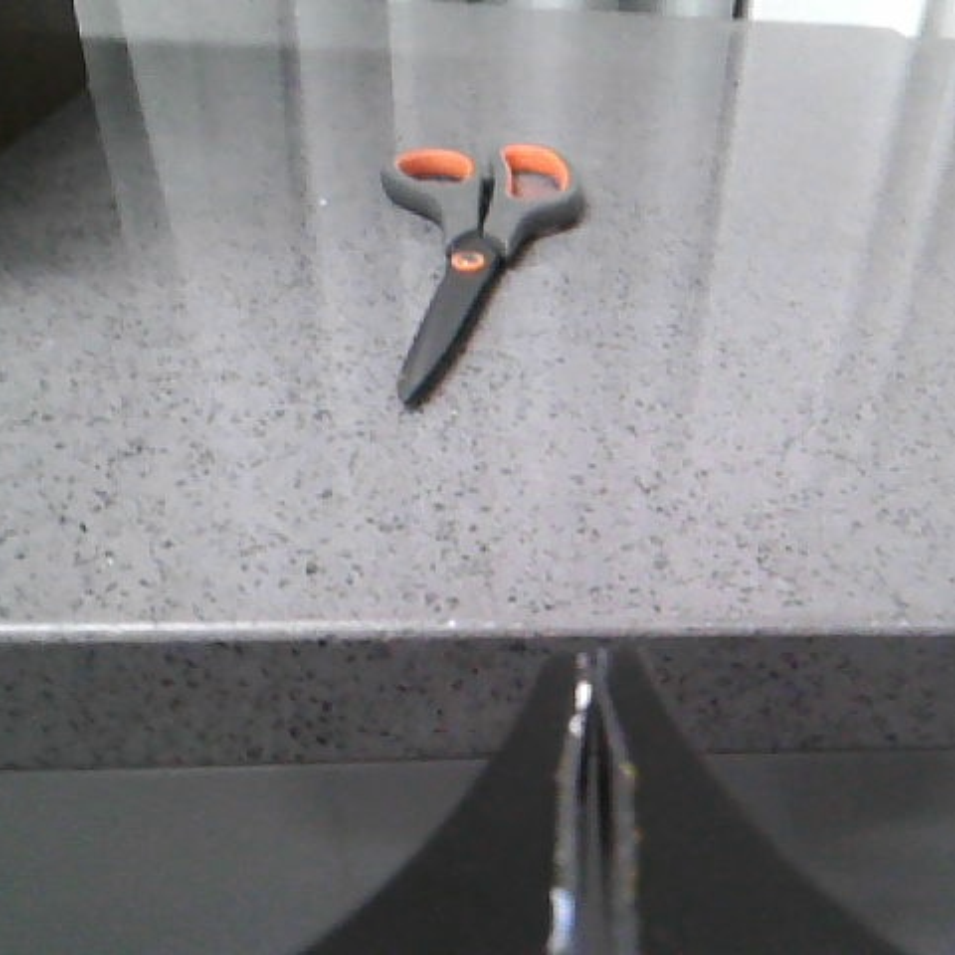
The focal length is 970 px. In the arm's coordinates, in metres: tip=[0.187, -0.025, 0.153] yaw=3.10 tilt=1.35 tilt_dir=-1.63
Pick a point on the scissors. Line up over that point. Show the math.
Scissors: pixel (488, 217)
Where the gripper would land: (591, 949)
Error right in the image ~ -0.032 m
Error up in the image ~ 0.261 m
Image right, in the arm's axes = (cos(yaw), sin(yaw)) = (cos(3.10), sin(3.10)) = (-0.999, 0.042)
Image up, in the arm's axes = (-sin(yaw), cos(yaw)) = (-0.042, -0.999)
Move = error right * image right + error up * image up = -0.032 * (-0.999, 0.042) + 0.261 * (-0.042, -0.999) = (0.021, -0.262) m
New position = tip + move = (0.187, -0.025) + (0.021, -0.262) = (0.208, -0.287) m
Distance to move = sqrt(0.021**2 + (-0.262)**2) = 0.263 m
Already lined up (within 0.02 m)? 0.263 >= 0.02, so no
